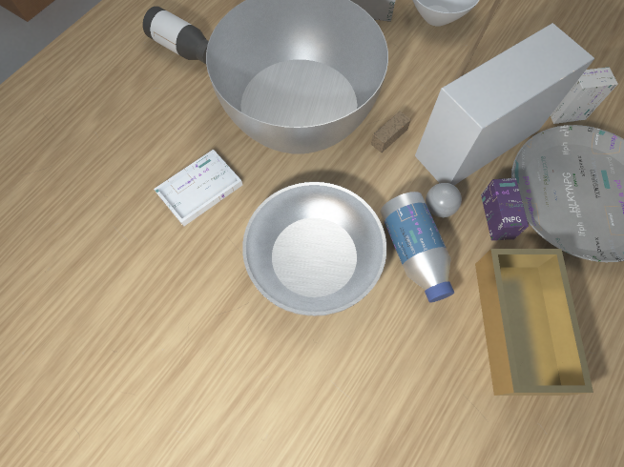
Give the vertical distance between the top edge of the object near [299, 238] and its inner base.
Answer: 4 cm.
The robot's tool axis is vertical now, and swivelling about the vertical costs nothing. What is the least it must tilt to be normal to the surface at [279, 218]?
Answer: 41 degrees.
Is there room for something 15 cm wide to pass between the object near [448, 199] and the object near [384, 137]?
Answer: Nope.
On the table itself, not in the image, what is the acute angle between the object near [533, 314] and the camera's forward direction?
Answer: 1 degree.
